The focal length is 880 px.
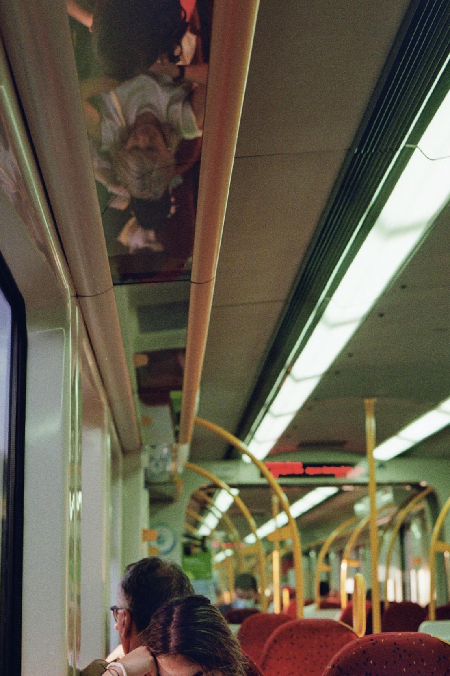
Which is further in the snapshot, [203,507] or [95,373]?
[203,507]

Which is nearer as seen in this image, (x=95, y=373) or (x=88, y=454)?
(x=95, y=373)

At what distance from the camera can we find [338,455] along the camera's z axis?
42.3 ft

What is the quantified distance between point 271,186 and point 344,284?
1.36 metres

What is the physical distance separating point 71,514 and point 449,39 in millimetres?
2015

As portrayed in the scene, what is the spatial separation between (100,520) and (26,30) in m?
3.83

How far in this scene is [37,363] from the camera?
2896 millimetres

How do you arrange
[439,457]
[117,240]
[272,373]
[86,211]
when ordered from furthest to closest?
1. [439,457]
2. [272,373]
3. [117,240]
4. [86,211]

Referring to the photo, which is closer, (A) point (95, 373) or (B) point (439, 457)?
(A) point (95, 373)

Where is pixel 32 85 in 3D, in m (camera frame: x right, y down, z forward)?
(-0.38, -0.49, 1.71)

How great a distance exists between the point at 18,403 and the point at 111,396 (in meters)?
2.13

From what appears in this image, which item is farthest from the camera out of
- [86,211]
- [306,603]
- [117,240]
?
[306,603]

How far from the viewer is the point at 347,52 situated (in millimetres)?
3011

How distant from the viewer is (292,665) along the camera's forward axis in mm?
3756

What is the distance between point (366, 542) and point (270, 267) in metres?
19.8

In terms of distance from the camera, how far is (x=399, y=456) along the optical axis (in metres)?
13.0

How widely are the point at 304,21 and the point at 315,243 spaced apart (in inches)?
76.1

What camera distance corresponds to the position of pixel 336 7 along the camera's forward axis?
280 cm

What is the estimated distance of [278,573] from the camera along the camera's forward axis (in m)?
11.3

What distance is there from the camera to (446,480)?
41.5ft

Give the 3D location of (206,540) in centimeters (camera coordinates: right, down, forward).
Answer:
(-35, 378, 1649)

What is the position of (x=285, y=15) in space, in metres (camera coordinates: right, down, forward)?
(0.20, -1.04, 2.81)

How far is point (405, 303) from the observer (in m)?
6.29
